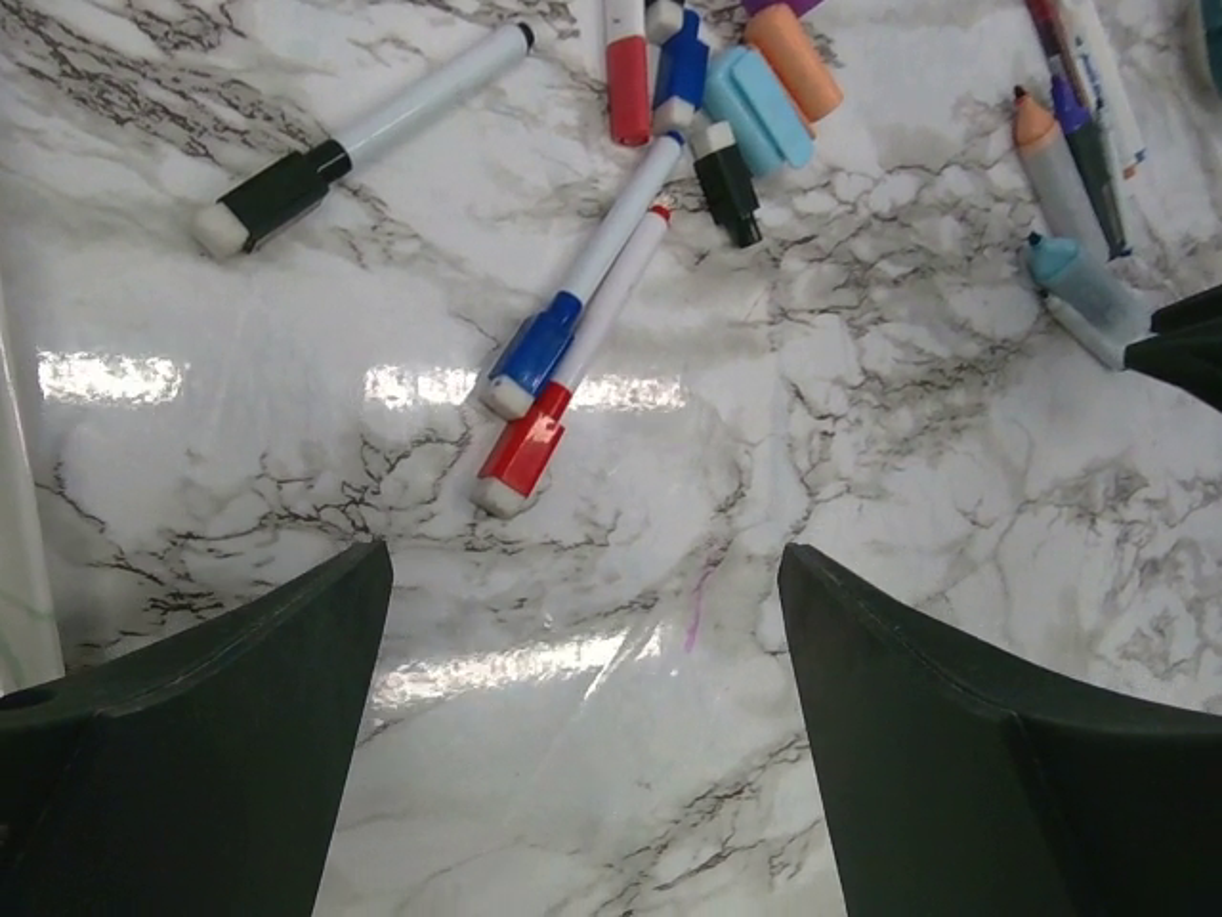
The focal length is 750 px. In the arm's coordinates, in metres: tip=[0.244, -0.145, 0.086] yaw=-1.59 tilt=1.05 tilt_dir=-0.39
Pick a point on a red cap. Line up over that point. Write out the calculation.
Red cap: at (520, 457)
Going straight down, the gripper lands at: (456, 549)
Error right in the picture ≈ 0.014 m
Error up in the picture ≈ 0.025 m
Picture right, in the arm's axes = (cos(yaw), sin(yaw)) = (cos(-1.59), sin(-1.59)) = (-0.019, -1.000)
Picture up, in the arm's axes = (-sin(yaw), cos(yaw)) = (1.000, -0.019)
Move = error right * picture right + error up * picture up = 0.014 * (-0.019, -1.000) + 0.025 * (1.000, -0.019) = (0.025, -0.014) m
New position = tip + move = (0.244, -0.145) + (0.025, -0.014) = (0.269, -0.159) m
Distance to move = sqrt(0.025^2 + (-0.014)^2) = 0.029 m
Lined up before the move (within 0.02 m)? 0.029 >= 0.02, so no
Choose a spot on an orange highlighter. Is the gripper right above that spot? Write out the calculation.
Orange highlighter: at (778, 37)
Going straight down, the gripper lands at: (456, 549)
Error right in the picture ≈ 0.102 m
Error up in the picture ≈ 0.172 m
Picture right, in the arm's axes = (cos(yaw), sin(yaw)) = (cos(-1.59), sin(-1.59)) = (-0.019, -1.000)
Picture up, in the arm's axes = (-sin(yaw), cos(yaw)) = (1.000, -0.019)
Move = error right * picture right + error up * picture up = 0.102 * (-0.019, -1.000) + 0.172 * (1.000, -0.019) = (0.170, -0.105) m
New position = tip + move = (0.244, -0.145) + (0.170, -0.105) = (0.414, -0.250) m
Distance to move = sqrt(0.170^2 + (-0.105)^2) = 0.200 m
Lined up (within 0.02 m)? 0.200 >= 0.02, so no
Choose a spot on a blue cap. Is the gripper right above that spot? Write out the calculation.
Blue cap: at (541, 342)
Going straight down, the gripper lands at: (456, 549)
Error right in the picture ≈ 0.019 m
Error up in the picture ≈ 0.057 m
Picture right, in the arm's axes = (cos(yaw), sin(yaw)) = (cos(-1.59), sin(-1.59)) = (-0.019, -1.000)
Picture up, in the arm's axes = (-sin(yaw), cos(yaw)) = (1.000, -0.019)
Move = error right * picture right + error up * picture up = 0.019 * (-0.019, -1.000) + 0.057 * (1.000, -0.019) = (0.057, -0.020) m
New position = tip + move = (0.244, -0.145) + (0.057, -0.020) = (0.301, -0.165) m
Distance to move = sqrt(0.057^2 + (-0.020)^2) = 0.060 m
Lined up (within 0.02 m)? 0.060 >= 0.02, so no
